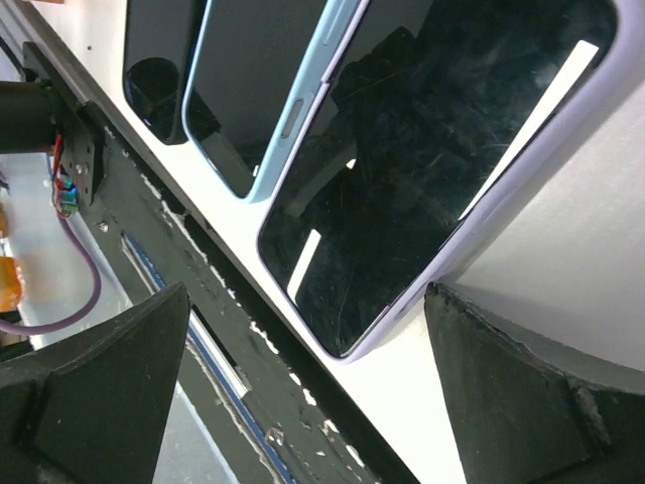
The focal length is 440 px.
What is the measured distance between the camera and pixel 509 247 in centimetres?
13.1

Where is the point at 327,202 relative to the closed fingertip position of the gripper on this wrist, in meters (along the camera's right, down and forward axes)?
(0.007, -0.033, 0.022)

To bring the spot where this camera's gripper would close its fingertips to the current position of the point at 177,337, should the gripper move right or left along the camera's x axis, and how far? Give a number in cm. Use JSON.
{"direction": "left", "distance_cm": 4.0}

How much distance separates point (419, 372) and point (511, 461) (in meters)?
0.08

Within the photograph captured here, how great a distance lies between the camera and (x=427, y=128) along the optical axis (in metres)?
0.14

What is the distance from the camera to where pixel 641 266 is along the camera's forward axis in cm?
10.9

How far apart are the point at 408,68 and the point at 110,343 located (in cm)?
11.3

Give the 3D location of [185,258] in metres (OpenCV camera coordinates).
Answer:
(-0.089, 0.011, 0.281)

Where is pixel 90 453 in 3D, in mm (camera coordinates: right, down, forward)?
(-44, 40, 81)

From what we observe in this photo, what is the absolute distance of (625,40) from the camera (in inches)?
3.89

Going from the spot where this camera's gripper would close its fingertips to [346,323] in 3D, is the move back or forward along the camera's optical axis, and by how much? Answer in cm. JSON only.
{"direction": "forward", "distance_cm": 2.7}

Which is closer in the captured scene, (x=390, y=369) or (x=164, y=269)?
(x=390, y=369)

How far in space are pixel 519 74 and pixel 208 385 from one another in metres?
0.25

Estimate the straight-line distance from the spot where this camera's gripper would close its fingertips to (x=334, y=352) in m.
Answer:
0.04

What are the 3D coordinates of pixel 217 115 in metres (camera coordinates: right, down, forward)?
(-0.051, -0.061, 0.208)

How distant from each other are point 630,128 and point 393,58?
0.225ft

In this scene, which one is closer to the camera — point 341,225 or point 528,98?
point 528,98

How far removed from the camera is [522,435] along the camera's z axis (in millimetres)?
84

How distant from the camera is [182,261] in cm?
28.5

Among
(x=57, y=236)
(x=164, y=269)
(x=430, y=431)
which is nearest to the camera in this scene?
(x=430, y=431)

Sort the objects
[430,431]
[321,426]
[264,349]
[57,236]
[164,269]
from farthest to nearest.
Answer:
[57,236]
[164,269]
[264,349]
[321,426]
[430,431]

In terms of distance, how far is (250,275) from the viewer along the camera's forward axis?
0.772 feet

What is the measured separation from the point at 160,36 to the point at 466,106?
0.18 m

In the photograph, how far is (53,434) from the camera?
0.07m

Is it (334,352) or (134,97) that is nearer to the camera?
(334,352)

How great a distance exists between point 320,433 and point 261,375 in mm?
48

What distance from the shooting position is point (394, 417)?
17.8cm
